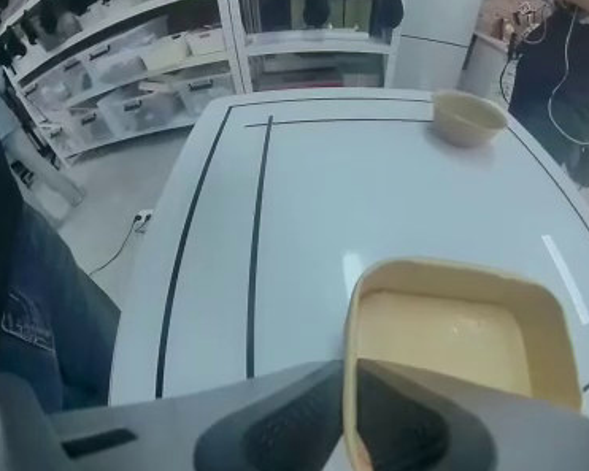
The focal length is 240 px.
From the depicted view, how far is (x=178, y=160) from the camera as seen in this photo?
32.3cm

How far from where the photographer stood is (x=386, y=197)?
0.786 feet

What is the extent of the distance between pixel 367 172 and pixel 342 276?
137 mm

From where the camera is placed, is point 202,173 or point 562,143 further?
point 562,143

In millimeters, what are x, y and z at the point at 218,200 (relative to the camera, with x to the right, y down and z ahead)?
(-85, -38, 267)

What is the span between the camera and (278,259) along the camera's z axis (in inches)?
8.42

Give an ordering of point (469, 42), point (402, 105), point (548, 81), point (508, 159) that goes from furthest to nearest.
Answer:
point (469, 42) → point (548, 81) → point (402, 105) → point (508, 159)

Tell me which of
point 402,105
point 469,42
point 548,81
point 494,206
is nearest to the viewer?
point 494,206

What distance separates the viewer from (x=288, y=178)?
27.3 cm

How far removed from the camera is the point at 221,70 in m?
1.450

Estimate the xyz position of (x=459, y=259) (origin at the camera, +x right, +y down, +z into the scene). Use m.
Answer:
(0.151, 0.022, 0.186)

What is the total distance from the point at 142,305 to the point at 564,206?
0.513 meters

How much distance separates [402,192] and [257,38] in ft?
5.651

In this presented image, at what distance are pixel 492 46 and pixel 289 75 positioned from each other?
5.359ft

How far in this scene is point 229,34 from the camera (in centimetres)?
122.3

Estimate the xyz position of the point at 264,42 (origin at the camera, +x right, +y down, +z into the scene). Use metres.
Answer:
(-0.250, -1.246, 1.345)

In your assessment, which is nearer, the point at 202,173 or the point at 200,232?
the point at 200,232

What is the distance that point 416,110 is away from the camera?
0.345 metres

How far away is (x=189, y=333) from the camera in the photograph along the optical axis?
0.186 metres

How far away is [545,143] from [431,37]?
1163 mm

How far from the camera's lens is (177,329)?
18.9cm

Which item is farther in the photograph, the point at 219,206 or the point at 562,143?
the point at 562,143

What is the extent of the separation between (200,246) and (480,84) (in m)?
2.319
